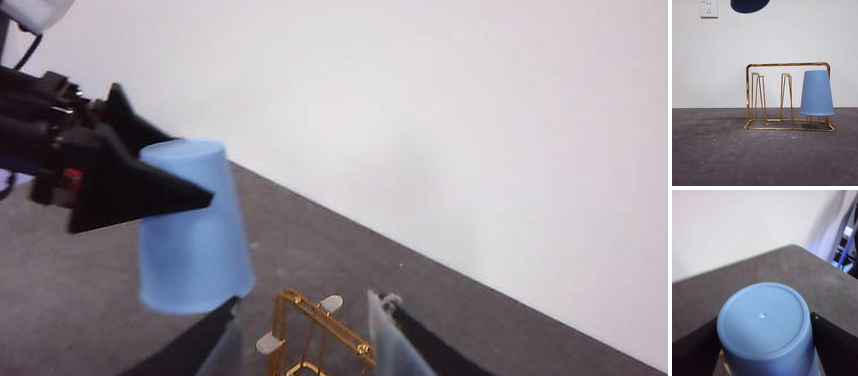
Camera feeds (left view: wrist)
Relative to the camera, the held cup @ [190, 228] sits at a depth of 34.7 centimeters.
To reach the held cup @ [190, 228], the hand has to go left.
